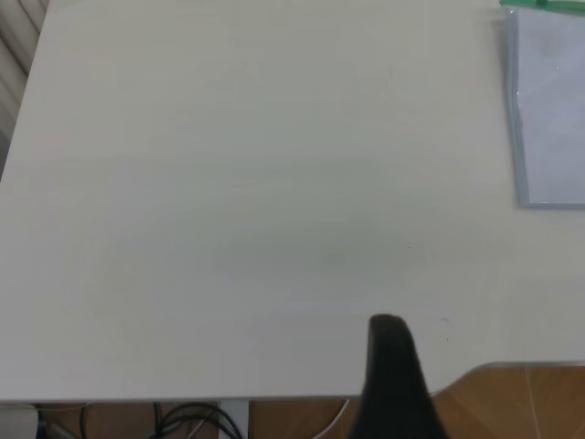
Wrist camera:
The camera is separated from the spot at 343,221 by 50.9 cm.
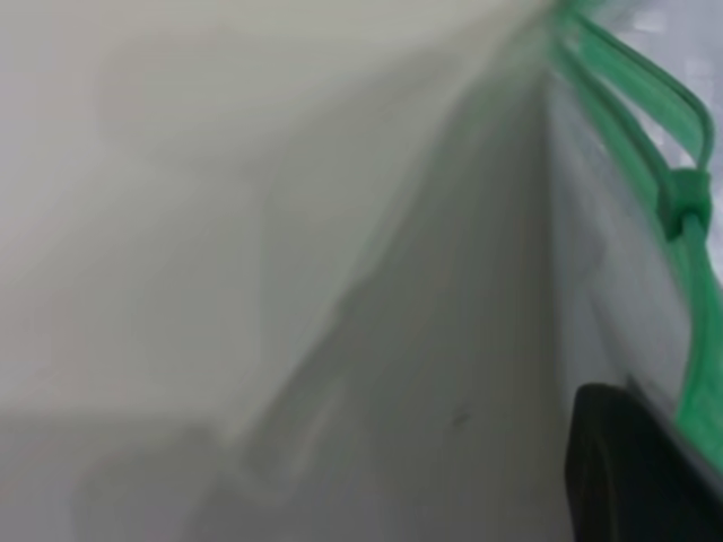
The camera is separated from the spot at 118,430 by 14.6 cm.
